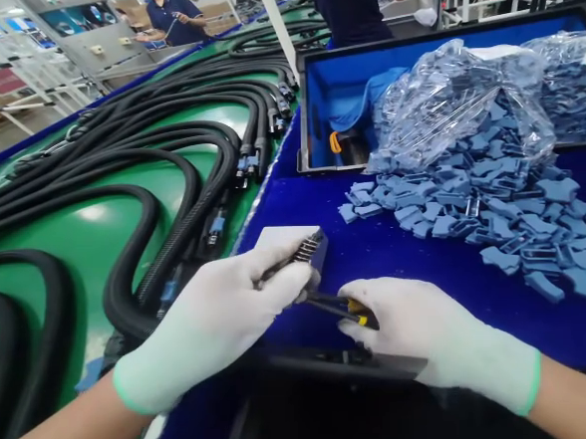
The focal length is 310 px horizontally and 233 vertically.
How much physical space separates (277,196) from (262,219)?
0.219ft

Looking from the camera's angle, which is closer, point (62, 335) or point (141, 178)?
point (62, 335)

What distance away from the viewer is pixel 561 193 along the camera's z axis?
14.50 inches

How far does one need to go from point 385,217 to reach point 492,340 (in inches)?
10.53

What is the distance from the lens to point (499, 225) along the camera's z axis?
1.209ft

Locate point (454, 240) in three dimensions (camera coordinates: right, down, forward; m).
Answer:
(0.225, 0.040, 0.420)

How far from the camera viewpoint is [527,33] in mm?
537

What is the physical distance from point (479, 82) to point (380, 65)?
1.197ft

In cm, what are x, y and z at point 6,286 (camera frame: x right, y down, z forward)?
(-56.6, 16.8, 76.5)

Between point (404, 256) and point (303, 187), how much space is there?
0.261 metres

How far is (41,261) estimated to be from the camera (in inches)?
30.14

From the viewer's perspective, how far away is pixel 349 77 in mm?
740

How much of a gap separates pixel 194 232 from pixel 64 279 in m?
0.296

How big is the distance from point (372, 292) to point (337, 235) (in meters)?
0.212

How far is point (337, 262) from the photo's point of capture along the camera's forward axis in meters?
0.458

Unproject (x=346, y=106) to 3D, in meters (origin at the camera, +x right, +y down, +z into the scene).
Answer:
(0.144, -0.402, 0.782)

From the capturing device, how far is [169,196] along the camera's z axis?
2.718 ft

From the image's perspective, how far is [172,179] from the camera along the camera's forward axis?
88.6 cm

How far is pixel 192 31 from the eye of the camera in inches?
118.16
